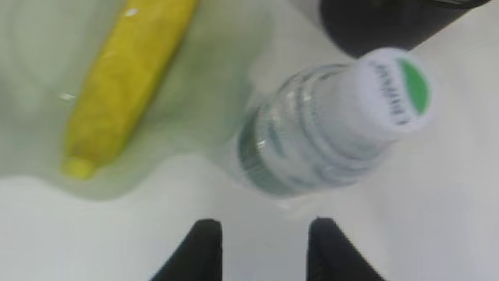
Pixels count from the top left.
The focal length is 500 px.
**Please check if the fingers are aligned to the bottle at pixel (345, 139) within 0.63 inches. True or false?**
false

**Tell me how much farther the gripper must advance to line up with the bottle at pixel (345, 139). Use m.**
0.065 meters

